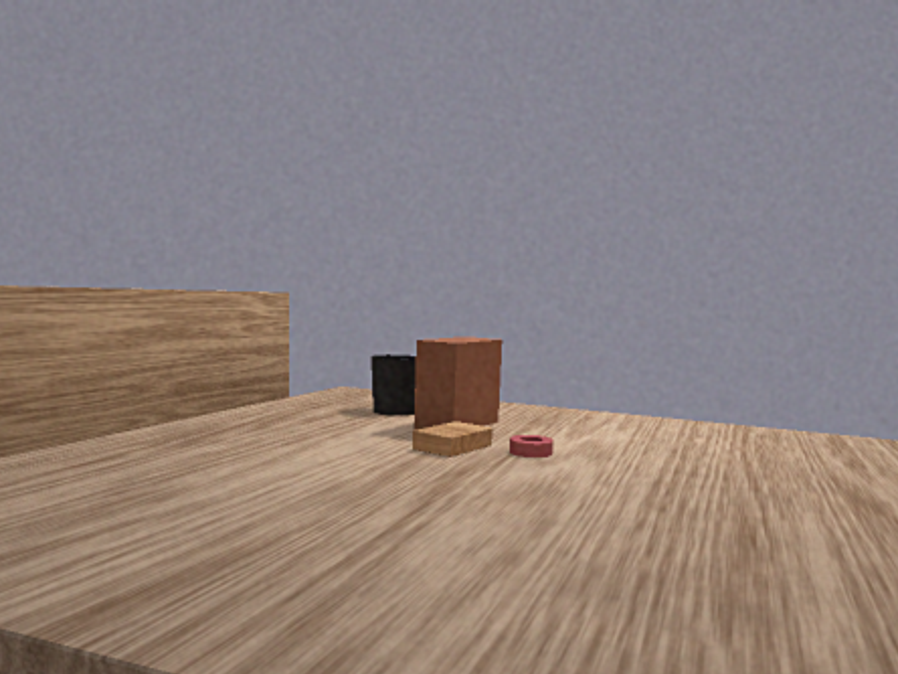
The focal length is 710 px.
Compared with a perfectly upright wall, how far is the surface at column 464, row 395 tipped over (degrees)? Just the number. 0
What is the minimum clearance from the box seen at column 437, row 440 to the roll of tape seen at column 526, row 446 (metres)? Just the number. 0.033
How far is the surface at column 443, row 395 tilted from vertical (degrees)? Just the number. 0
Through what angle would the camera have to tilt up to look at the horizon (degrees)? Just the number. 4
